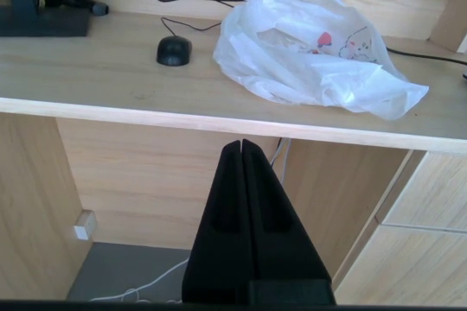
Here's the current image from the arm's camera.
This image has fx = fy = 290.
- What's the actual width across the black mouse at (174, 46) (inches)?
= 2.0
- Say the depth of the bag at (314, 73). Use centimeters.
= 27.5
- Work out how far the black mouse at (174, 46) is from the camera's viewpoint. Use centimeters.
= 42.5
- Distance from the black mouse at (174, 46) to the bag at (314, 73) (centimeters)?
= 23.4
